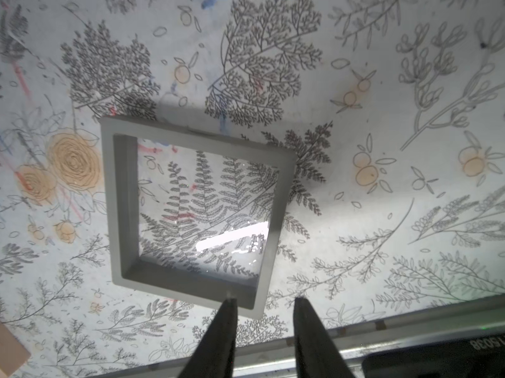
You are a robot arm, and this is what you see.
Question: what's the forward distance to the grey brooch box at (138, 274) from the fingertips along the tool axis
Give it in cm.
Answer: 4.8

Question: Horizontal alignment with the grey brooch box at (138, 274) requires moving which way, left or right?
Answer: left

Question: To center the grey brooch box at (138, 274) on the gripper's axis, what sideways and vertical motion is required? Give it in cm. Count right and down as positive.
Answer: [-9.3, 3.3]

